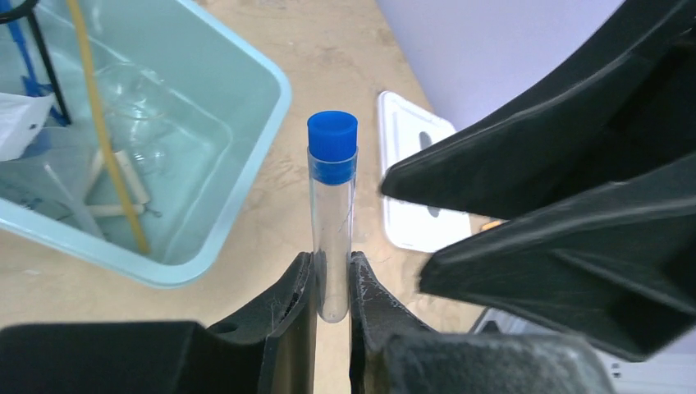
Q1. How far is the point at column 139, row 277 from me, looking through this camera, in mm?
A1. 209mm

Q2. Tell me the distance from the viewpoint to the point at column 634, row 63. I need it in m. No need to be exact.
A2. 0.12m

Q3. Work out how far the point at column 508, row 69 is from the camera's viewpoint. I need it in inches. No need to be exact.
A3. 25in

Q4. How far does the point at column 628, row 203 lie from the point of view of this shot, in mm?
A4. 86mm

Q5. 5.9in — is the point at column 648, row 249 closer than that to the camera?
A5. Yes

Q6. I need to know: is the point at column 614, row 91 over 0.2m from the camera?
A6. No

